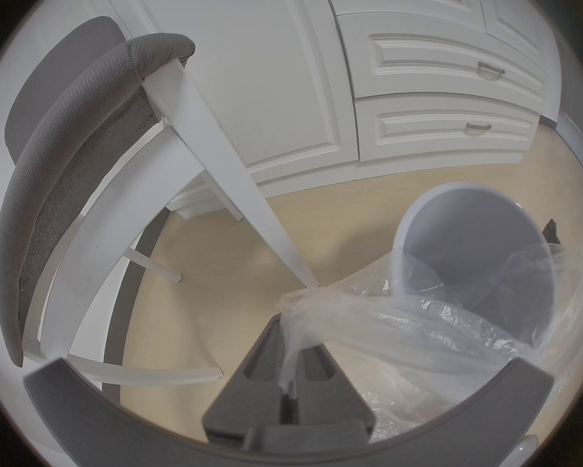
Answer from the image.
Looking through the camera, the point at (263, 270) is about 44.7 cm away.
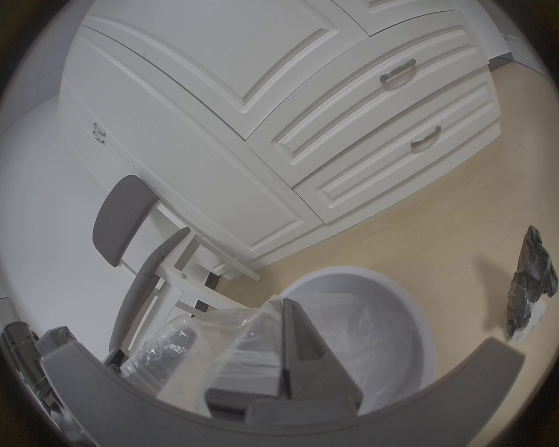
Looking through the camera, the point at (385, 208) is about 44.4 cm away.
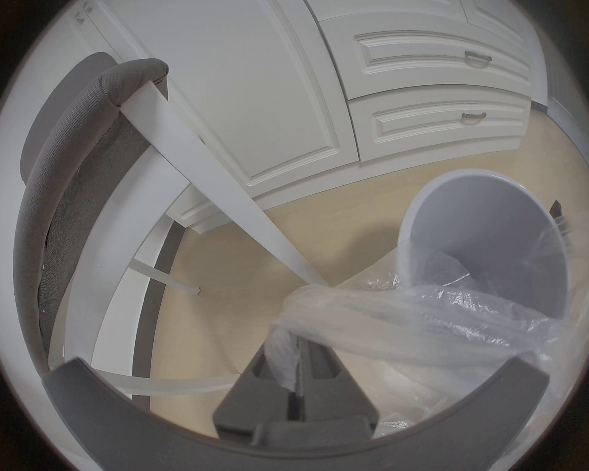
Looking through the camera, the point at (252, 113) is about 31.4 cm away.
